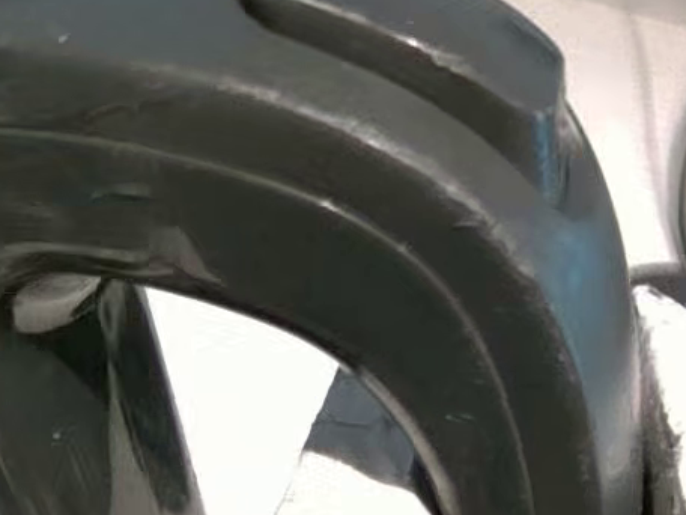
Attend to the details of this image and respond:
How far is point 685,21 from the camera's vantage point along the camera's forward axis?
64.6 cm

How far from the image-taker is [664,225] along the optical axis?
0.524 m

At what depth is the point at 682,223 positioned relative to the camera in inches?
20.73

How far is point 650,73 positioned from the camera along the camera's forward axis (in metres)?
0.621
